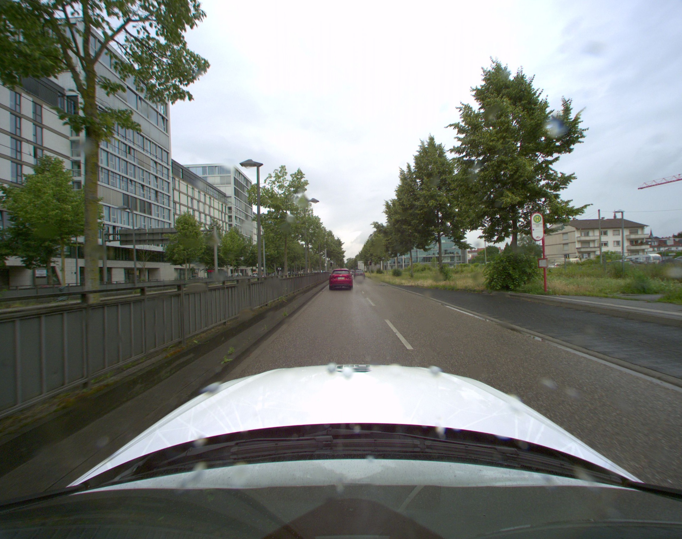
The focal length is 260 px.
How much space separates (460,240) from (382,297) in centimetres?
1340

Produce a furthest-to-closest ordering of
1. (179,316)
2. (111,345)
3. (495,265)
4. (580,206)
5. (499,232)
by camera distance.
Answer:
(499,232) > (495,265) > (580,206) > (179,316) > (111,345)

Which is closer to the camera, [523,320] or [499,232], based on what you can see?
[523,320]

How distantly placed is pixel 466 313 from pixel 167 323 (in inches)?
323

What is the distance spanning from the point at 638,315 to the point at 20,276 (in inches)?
2136

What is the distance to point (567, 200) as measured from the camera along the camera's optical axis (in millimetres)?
11047

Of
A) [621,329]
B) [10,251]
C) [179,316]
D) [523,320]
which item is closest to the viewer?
[179,316]

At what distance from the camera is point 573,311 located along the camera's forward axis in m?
7.69

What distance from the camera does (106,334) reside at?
271 centimetres

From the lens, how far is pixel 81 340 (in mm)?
2442

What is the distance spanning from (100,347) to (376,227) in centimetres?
3229

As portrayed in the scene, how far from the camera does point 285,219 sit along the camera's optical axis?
479 inches

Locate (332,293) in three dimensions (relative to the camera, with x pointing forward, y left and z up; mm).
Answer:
(16992, 846, -1665)

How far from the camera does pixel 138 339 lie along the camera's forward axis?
3.12 meters

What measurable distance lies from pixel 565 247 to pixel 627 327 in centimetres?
8118

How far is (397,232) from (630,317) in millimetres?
28221

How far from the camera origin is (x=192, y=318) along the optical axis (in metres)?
4.21

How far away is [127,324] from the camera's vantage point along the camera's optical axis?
2943mm

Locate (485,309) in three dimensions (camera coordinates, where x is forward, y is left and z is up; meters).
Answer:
(8.90, -4.88, -1.42)

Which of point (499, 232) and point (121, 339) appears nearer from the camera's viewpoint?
point (121, 339)

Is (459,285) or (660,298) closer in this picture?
(660,298)

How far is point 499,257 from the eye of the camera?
1300 centimetres

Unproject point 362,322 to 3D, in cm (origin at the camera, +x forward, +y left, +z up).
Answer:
(750, -48, -157)
